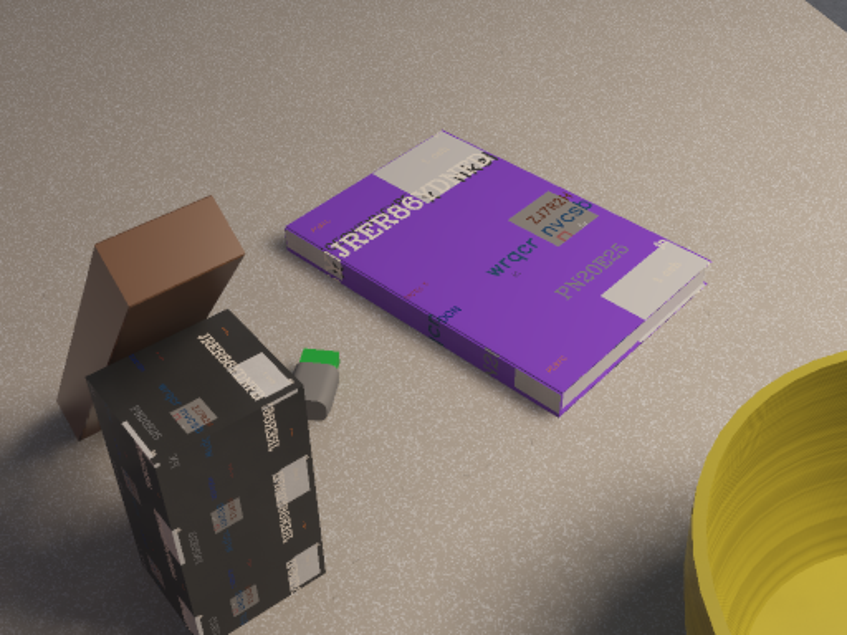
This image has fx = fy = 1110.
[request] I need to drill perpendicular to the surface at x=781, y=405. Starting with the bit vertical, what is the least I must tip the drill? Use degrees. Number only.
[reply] 88
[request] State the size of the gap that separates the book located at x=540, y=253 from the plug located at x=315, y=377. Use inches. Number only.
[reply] 2.0
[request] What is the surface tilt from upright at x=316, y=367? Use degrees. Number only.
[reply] 84
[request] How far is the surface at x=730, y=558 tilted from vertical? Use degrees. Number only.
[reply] 23
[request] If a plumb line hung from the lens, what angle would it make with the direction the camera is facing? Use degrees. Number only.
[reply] 48
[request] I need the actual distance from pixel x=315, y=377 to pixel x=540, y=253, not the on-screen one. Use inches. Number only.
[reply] 6.1
